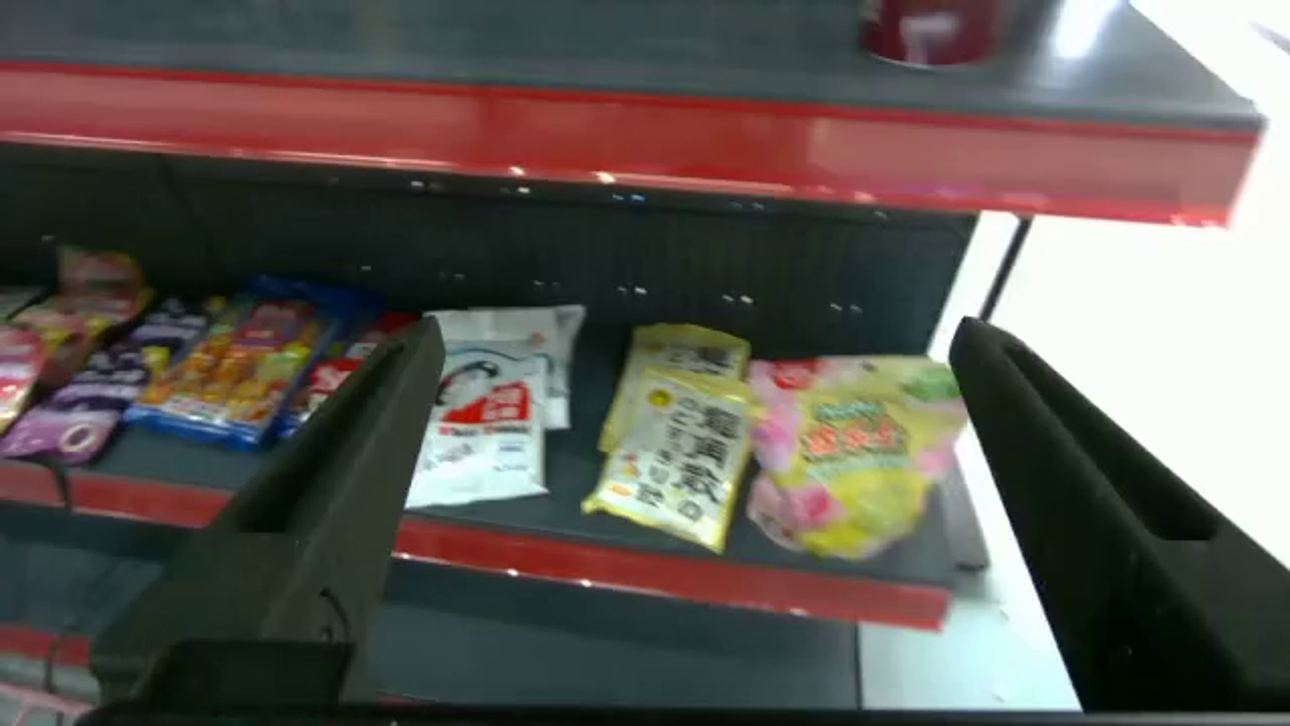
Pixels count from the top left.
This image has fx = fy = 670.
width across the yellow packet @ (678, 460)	12.1 cm.
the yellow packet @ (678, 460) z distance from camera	63.9 cm.
